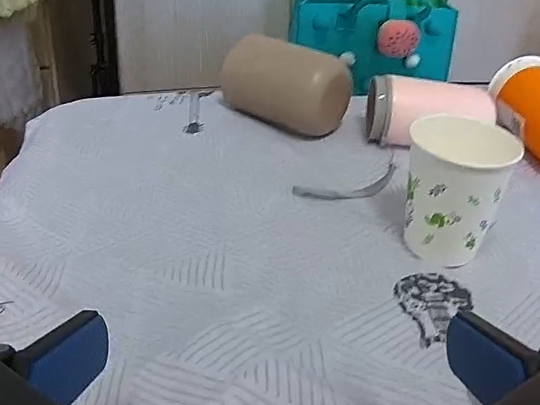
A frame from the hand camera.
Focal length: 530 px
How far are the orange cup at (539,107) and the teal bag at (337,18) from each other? 482 mm
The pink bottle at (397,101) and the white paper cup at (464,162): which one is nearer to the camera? the white paper cup
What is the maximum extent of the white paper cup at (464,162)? 96 mm
